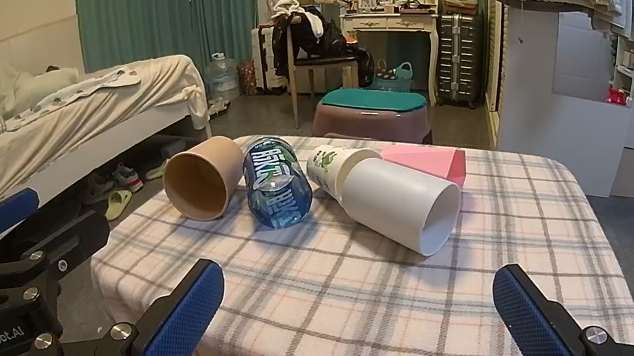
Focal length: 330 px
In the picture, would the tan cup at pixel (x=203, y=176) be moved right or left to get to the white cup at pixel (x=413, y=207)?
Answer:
Right.
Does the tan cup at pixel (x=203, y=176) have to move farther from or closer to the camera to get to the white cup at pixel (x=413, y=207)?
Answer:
Closer.
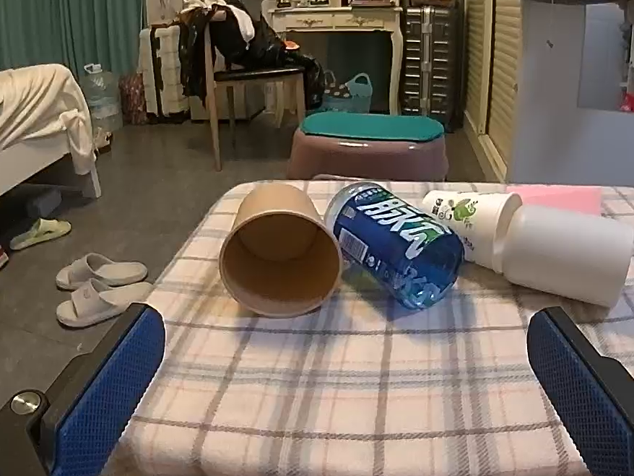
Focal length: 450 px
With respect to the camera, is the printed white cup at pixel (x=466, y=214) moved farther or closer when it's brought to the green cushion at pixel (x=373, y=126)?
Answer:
Farther.
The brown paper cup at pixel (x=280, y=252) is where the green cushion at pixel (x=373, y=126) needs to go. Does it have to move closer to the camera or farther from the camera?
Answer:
Closer.
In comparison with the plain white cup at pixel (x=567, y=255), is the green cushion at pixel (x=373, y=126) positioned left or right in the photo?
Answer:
Left.
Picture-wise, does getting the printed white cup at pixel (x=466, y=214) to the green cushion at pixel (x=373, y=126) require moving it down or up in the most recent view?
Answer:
Up.
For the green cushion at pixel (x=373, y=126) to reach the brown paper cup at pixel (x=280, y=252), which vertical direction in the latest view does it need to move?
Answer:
Down.
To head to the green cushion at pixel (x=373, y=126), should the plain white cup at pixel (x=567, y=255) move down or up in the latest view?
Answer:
Up.
